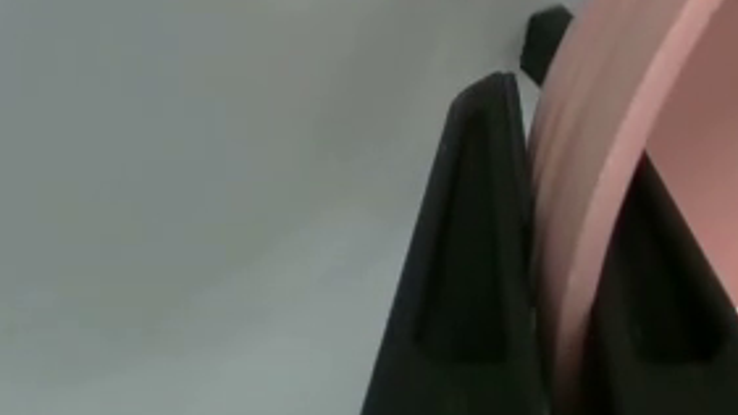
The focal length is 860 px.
[INFO] the point at (143, 200) distance from viewpoint: 19.0 cm
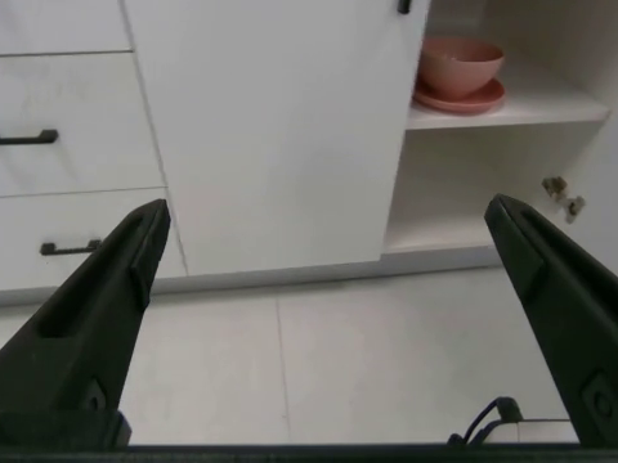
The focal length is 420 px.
[INFO] the point at (431, 252) distance from viewpoint: 92.9 cm
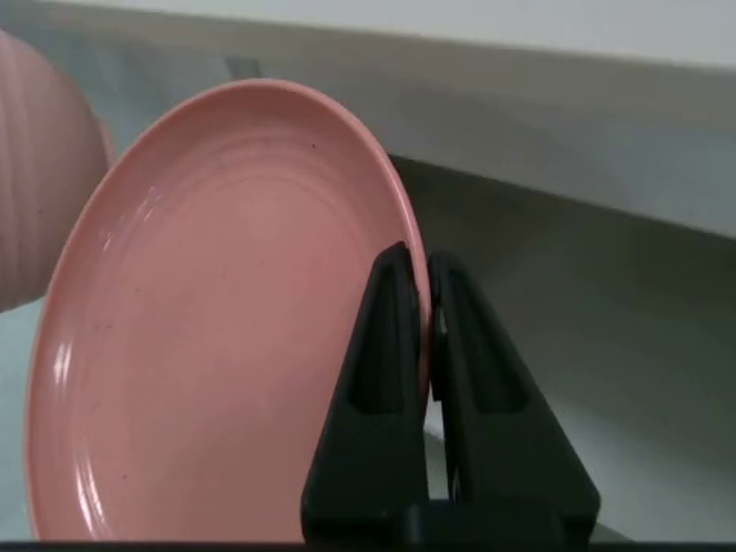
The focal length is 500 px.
[INFO] the point at (549, 259) distance from viewpoint: 52.6 cm
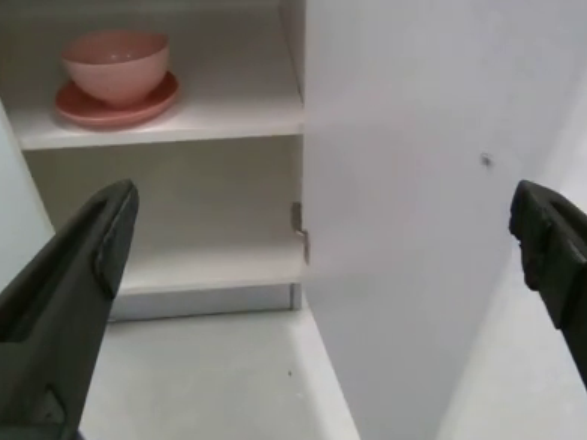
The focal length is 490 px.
[INFO] the point at (191, 105) distance from viewpoint: 66.7 cm
